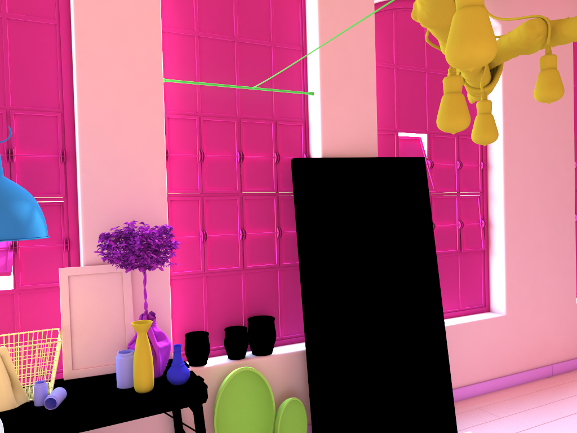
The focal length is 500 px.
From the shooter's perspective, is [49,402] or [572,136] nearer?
[49,402]

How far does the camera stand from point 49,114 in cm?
325

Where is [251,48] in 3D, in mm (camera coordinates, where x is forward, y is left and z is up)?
(3899, 292, 1353)

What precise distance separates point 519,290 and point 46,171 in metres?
4.37

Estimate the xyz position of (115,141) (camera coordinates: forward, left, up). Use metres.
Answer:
(3.24, 1.12, 0.52)

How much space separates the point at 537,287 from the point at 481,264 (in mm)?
640

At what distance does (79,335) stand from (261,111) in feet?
6.87

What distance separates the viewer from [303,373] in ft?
12.8

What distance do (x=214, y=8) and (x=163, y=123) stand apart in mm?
1057

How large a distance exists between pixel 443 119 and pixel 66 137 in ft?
8.63

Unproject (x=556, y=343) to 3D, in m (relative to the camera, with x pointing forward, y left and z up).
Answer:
(5.24, -2.81, -1.27)

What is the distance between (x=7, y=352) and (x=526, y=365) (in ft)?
15.2

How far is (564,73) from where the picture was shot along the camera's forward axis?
5259mm

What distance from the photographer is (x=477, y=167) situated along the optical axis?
16.4 ft

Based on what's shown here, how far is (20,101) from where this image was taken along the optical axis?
319 centimetres

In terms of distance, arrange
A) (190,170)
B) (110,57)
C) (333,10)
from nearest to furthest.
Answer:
1. (110,57)
2. (190,170)
3. (333,10)

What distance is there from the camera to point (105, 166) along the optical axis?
3.22 meters

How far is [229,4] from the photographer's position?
150 inches

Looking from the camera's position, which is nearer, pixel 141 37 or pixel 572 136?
pixel 141 37

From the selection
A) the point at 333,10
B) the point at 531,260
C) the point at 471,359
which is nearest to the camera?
the point at 333,10

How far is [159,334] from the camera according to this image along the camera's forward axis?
306 cm

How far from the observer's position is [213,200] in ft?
12.4

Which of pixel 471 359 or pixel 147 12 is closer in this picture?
pixel 147 12
